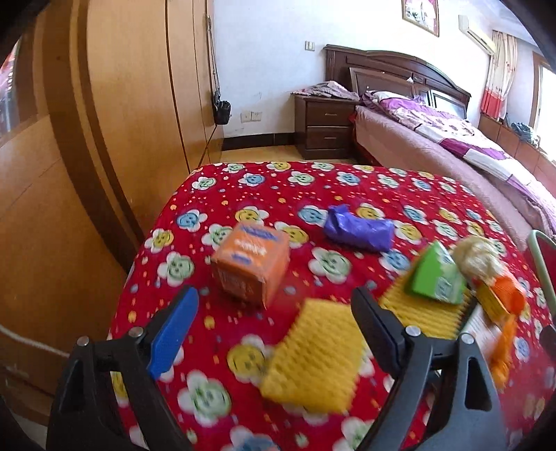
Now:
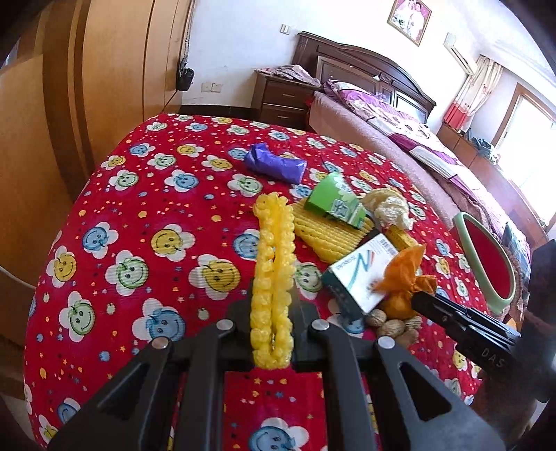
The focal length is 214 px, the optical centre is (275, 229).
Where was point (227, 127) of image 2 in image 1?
[287, 176]
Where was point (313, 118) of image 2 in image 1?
[360, 135]
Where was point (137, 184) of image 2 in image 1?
[194, 276]
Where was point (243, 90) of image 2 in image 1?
[284, 115]
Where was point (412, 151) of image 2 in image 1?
[465, 156]
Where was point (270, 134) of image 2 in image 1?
[338, 178]
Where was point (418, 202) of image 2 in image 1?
[497, 234]
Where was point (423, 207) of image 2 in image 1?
[502, 239]
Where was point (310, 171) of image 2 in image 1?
[394, 225]
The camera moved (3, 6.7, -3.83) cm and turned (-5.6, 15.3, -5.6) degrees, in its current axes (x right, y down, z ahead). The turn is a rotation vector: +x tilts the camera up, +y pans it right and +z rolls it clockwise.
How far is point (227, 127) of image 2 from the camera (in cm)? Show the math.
In image 1: (287, 176)
Lens distortion: too large to triangulate
Depth ≈ 34.2 cm
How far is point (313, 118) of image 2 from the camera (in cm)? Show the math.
In image 1: (360, 135)
Lens distortion: too large to triangulate
Depth ≈ 149.2 cm
